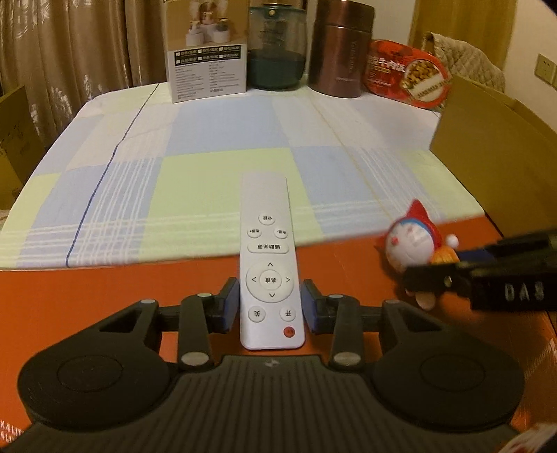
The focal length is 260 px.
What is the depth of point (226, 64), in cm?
36.9
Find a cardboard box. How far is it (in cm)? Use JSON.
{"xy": [205, 35], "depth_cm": 31.8}
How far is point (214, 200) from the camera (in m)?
0.231
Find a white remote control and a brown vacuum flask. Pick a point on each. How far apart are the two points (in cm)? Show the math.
White remote control: at (271, 318), depth ≈ 14.3 cm
Brown vacuum flask: at (343, 27), depth ≈ 34.8 cm
Gap in the image plane ≈ 41.3 cm
Depth gap = 34.8 - 14.3 = 20.5 cm
Distance = √(gap in the image plane² + depth gap²) = √(41.3² + 20.5²) = 46.1 cm
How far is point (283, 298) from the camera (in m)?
0.150
